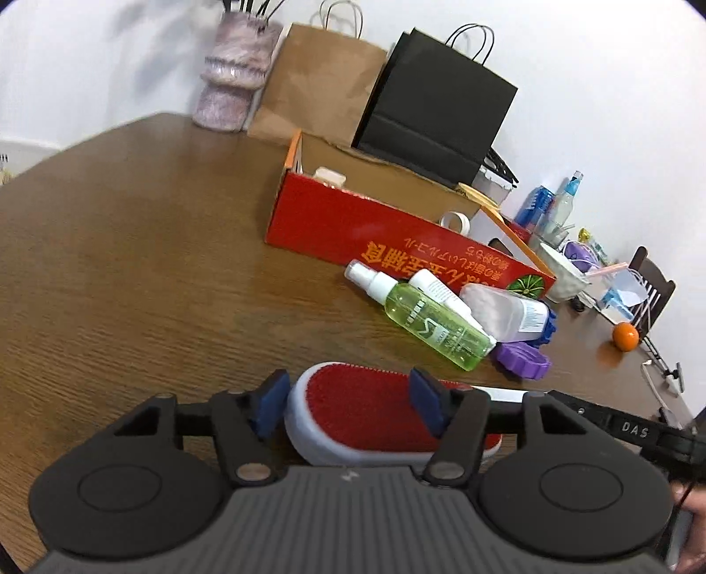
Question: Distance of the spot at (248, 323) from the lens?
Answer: 202 millimeters from the camera.

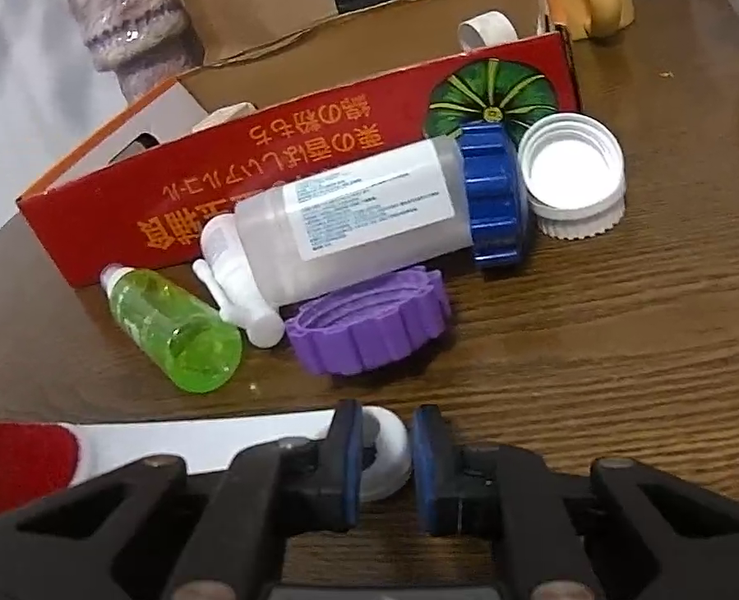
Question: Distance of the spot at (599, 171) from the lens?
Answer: 218 millimeters from the camera.

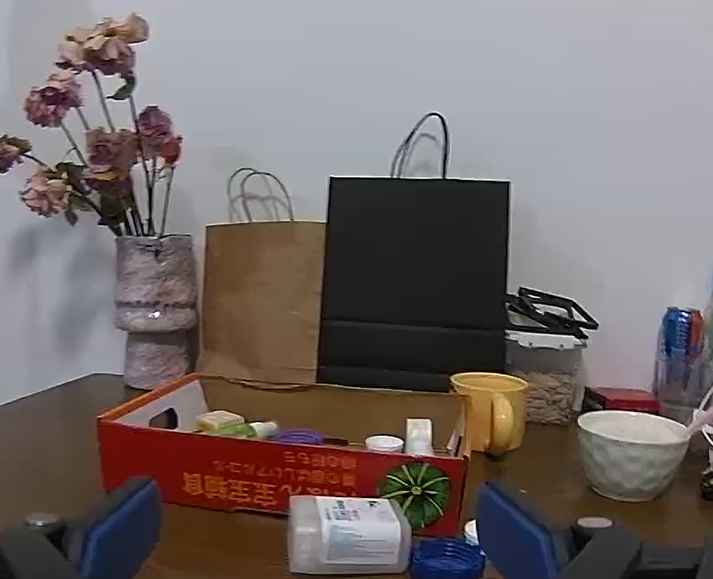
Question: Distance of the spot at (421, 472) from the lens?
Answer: 484 millimeters from the camera.

